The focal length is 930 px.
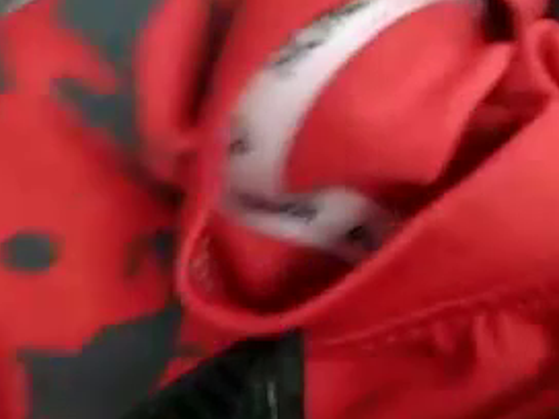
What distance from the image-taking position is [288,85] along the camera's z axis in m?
0.132

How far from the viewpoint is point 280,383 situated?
0.123m

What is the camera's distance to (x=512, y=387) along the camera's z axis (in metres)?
0.126

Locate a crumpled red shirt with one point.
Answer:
(366, 206)

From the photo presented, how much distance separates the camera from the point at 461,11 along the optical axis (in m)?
0.128

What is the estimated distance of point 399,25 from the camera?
12.8 centimetres

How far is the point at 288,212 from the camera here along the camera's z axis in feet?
0.465

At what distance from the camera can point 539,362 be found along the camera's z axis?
12.5 cm

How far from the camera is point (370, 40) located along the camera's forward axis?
0.128m
